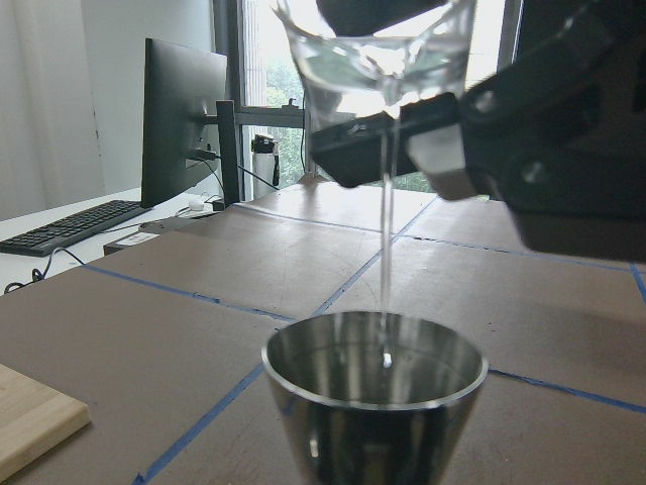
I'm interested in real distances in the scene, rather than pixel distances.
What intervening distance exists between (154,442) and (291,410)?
0.23 meters

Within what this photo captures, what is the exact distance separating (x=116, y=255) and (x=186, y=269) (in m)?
0.14

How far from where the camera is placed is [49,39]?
83.35 inches

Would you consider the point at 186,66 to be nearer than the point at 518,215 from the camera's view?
No

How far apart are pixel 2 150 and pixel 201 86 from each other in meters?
1.76

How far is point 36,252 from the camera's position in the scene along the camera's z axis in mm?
1053

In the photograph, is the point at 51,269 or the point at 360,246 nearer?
the point at 360,246

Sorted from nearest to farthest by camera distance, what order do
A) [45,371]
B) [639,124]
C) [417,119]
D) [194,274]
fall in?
[639,124]
[417,119]
[45,371]
[194,274]

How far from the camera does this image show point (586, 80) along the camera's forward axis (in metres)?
0.09

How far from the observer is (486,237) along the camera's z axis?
92.4cm

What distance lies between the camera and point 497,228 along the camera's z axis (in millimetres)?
977

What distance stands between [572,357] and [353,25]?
1.723ft

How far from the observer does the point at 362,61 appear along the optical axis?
0.11m

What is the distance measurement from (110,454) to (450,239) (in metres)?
0.70

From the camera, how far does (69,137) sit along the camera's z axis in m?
2.25

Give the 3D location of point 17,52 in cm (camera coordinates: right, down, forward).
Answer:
(-143.1, -90.3, 218.2)

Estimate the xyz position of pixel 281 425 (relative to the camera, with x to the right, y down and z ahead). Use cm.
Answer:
(-3.7, 15.7, 40.8)

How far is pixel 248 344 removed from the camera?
1.750 ft

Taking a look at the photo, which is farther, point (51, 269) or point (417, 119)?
point (51, 269)

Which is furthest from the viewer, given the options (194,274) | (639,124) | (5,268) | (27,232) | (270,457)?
(27,232)

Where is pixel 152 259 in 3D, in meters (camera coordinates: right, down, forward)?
(-0.280, 0.023, 0.771)

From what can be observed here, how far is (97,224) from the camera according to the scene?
122.1 centimetres

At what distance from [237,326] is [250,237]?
0.34 metres
